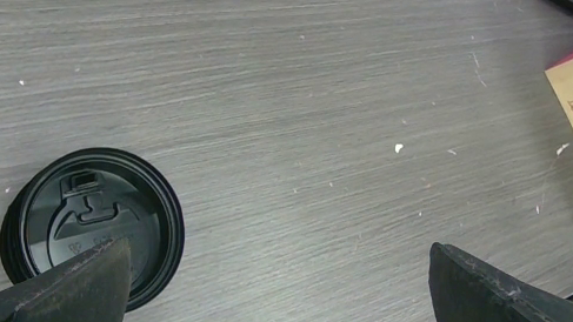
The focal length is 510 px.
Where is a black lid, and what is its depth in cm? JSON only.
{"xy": [98, 198], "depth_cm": 28.6}
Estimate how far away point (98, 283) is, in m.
0.12
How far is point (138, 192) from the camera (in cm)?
30.4
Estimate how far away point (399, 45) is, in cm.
48.8
